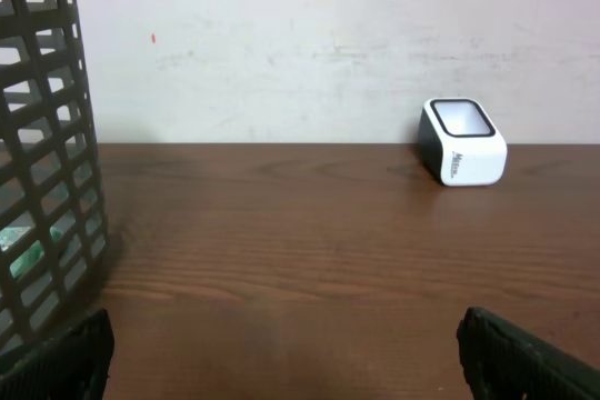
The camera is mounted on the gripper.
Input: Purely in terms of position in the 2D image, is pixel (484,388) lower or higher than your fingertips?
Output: lower
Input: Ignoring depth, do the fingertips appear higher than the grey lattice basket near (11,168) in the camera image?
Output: no
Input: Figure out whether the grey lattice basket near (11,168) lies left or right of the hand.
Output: left
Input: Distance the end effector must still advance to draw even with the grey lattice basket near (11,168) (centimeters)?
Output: 12.4
